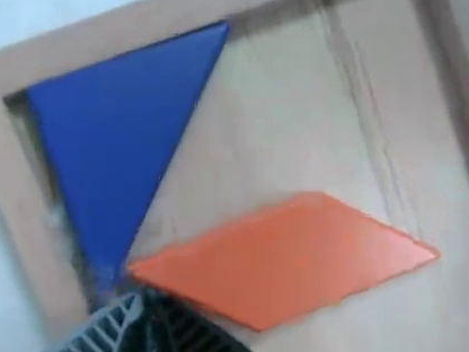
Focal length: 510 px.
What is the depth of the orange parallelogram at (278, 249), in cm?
13.3
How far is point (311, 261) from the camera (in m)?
0.133
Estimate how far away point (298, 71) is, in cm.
13.7
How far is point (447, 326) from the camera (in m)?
0.146
